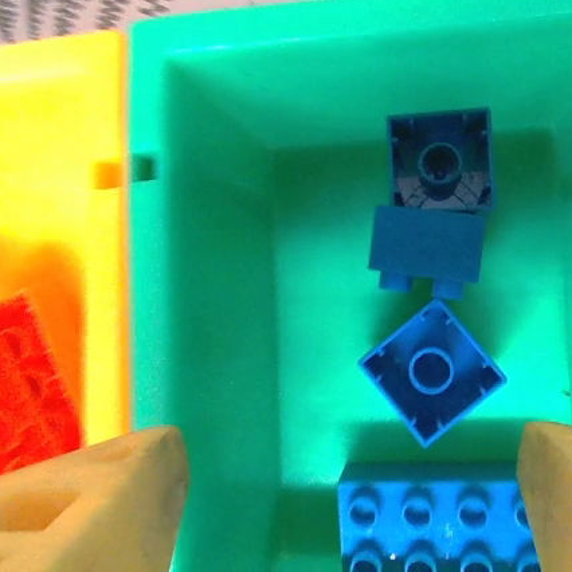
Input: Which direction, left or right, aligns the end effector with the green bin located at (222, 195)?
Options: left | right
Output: left
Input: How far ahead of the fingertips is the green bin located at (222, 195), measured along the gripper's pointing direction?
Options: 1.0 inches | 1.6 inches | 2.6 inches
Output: 2.6 inches
